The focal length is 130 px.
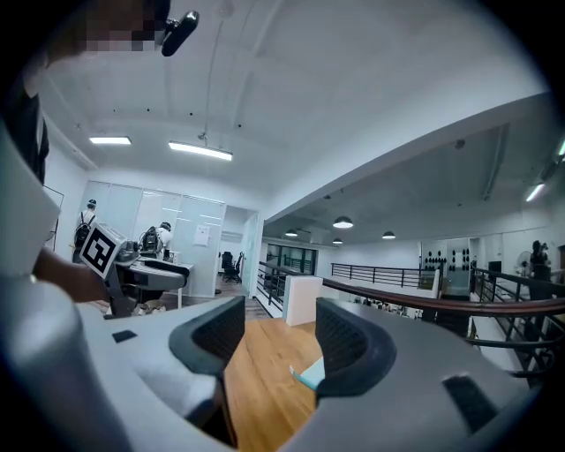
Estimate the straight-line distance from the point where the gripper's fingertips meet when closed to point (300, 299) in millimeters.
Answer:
820

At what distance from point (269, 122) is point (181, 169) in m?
2.407

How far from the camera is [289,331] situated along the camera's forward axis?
2.297 ft

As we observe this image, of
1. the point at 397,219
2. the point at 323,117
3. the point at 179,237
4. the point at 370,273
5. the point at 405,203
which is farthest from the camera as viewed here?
the point at 370,273

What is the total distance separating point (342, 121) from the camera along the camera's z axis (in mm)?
1395

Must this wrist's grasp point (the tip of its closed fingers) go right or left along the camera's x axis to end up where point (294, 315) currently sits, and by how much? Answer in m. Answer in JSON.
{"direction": "right", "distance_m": 0.082}

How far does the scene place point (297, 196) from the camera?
220.2 centimetres

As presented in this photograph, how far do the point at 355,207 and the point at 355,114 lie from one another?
3.874 meters

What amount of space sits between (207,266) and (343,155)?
3306mm

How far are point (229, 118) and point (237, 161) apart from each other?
1.155 metres

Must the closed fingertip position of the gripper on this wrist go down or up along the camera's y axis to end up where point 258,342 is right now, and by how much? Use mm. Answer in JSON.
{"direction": "down", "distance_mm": 525}

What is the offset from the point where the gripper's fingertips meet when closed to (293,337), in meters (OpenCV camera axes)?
(0.067, 0.551, 0.529)

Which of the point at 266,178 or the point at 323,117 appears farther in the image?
the point at 266,178

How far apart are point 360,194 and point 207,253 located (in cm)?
462.2

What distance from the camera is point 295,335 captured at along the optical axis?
661 millimetres

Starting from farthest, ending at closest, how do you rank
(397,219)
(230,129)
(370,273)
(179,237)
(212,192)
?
(370,273) → (397,219) → (212,192) → (179,237) → (230,129)

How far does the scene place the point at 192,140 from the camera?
244.1 centimetres

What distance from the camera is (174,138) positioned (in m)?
2.269

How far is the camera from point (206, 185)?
294.8 centimetres

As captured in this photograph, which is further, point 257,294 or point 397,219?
point 397,219

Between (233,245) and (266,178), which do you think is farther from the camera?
(233,245)

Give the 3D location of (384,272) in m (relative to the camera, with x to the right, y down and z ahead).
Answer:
(4.438, 1.816, 4.875)

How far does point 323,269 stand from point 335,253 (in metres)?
1.187

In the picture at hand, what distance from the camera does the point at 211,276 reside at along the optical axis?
2.802 metres

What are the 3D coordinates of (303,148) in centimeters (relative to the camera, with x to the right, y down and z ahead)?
(38.2, -154.8, 226.4)

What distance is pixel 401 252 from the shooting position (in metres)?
4.334

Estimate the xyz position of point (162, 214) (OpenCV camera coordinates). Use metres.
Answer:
(-2.744, -0.364, 2.434)
